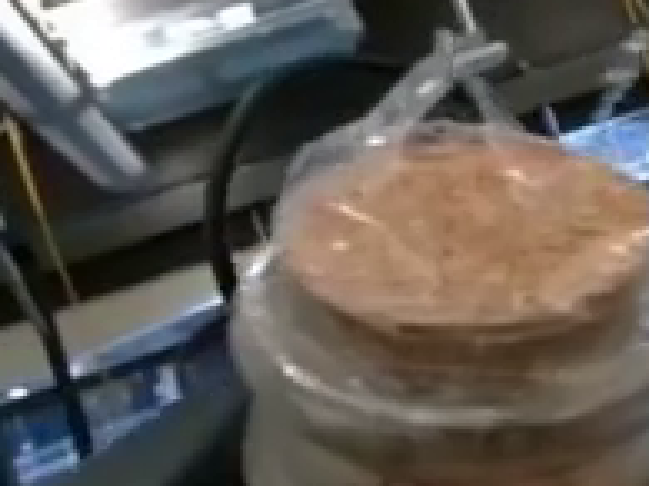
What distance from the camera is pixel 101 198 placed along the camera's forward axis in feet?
16.435

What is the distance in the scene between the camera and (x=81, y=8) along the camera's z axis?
3.625 meters

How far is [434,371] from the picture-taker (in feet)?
0.259

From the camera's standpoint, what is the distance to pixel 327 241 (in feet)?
0.297

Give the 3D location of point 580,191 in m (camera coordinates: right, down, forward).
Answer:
(0.022, -0.004, 0.092)

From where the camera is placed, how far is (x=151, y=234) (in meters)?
4.983

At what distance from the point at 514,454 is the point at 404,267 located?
0.057ft

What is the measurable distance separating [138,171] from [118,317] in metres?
1.010

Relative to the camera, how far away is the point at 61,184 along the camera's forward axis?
502.5 centimetres

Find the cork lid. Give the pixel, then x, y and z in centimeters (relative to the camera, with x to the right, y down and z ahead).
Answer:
[474, 251], at (1.2, 0.1, 8.7)

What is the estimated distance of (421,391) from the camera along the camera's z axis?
0.079 meters

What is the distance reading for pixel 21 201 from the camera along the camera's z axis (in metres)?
4.968

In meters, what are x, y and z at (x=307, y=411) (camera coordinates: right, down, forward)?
(-0.001, 0.013, 0.085)

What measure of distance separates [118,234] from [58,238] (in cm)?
27.2
